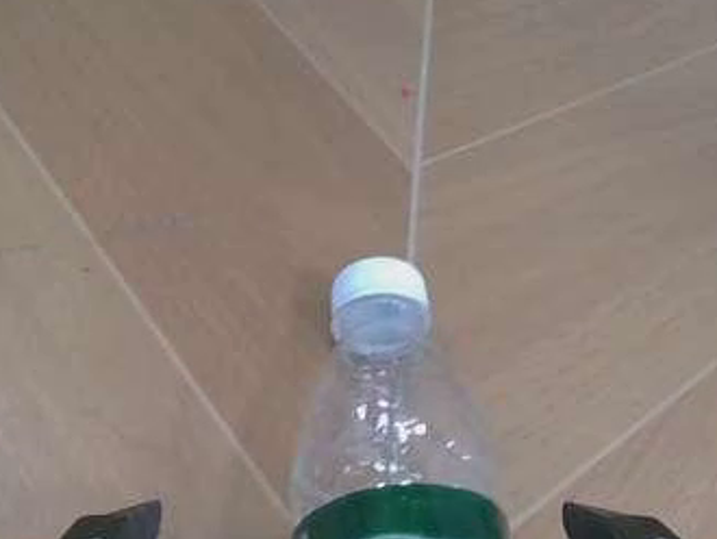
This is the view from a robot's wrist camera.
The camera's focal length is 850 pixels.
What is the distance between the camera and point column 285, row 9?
roughly 43.0 cm
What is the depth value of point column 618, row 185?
roughly 43.2 cm
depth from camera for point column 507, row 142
roughly 42.4 cm
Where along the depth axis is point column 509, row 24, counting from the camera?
roughly 48.3 cm
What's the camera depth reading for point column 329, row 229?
roughly 35.4 cm
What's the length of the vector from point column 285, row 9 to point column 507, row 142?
roughly 12.8 cm
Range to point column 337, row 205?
roughly 36.5 cm
